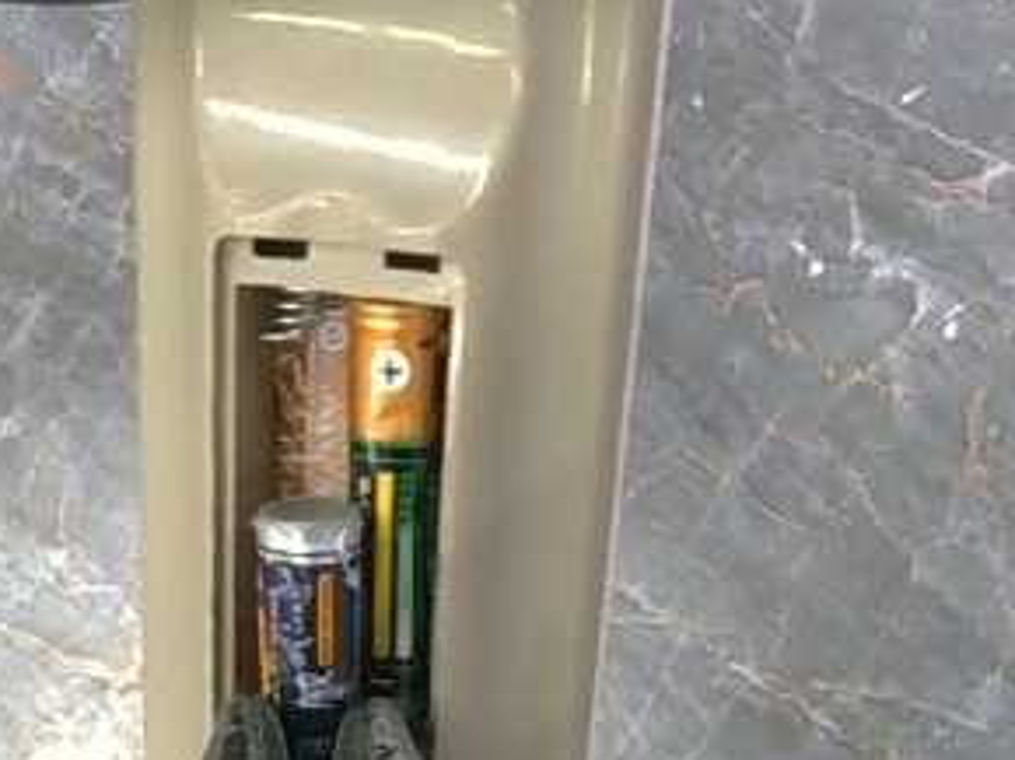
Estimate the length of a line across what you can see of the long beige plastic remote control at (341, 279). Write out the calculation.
Real size ≈ 4.7 cm
Endpoints: (137, 256), (631, 312)
Size in the image = √((631 - 137)² + (312 - 256)²) = 497 px
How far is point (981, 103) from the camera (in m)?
0.327
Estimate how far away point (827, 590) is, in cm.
32.2
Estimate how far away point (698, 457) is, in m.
0.332
